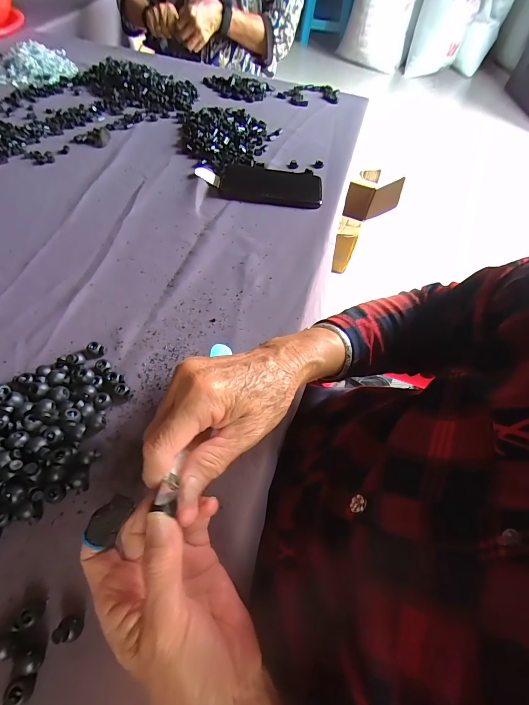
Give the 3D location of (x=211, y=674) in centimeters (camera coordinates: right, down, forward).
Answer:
(-2.7, 16.4, 16.5)

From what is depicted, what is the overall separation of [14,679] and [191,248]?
0.430 m

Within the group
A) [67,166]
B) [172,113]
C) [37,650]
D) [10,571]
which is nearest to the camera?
[37,650]

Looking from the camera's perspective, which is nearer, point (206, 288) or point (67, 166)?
point (206, 288)

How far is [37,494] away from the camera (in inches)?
10.55

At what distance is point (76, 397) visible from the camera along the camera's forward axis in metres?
0.315

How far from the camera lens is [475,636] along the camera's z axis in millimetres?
149

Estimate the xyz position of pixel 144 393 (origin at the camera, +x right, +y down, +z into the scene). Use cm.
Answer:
(-12.3, 4.2, 33.2)

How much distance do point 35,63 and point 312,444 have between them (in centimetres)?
95.5

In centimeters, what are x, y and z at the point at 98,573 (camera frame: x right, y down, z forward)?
(-10.1, 13.5, 19.8)

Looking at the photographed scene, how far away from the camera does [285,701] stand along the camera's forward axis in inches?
9.21

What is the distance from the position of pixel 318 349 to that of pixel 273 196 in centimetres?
34.1

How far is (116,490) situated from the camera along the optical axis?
0.933 feet

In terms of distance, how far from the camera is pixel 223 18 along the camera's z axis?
0.825m

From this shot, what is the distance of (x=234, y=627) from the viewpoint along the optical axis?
0.195 meters

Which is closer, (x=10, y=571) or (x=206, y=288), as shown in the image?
(x=10, y=571)

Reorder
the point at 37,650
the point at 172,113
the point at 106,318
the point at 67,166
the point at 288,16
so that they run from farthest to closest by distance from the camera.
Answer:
the point at 288,16
the point at 172,113
the point at 67,166
the point at 106,318
the point at 37,650

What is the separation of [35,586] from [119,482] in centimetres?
8.6

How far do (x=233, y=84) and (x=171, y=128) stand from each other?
0.726 feet

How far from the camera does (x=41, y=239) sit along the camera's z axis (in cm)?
44.2

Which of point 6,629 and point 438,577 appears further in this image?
point 6,629

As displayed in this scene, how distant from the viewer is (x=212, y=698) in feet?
0.534

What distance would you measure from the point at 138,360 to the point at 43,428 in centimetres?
10.5
